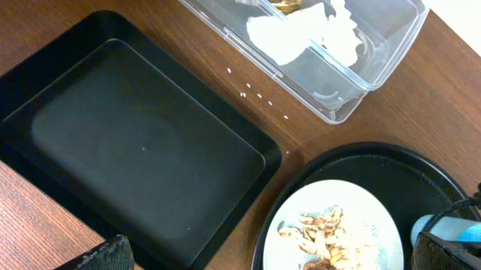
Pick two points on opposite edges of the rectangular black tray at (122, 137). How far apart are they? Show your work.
True size ≈ 27.4 cm
Edges: (25, 60), (237, 222)
Size in the image = √((237 - 25)² + (222 - 60)²) = 267 px
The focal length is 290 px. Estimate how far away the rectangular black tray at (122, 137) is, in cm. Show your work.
Distance from the camera = focal length × true size / size in the image = 290 × 27.4 / 267 = 29.8 cm
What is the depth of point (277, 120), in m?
0.393
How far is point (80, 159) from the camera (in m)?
0.312
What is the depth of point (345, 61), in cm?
42.0
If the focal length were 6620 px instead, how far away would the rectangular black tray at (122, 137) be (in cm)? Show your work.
Distance from the camera = focal length × true size / size in the image = 6620 × 27.4 / 267 = 679.4 cm
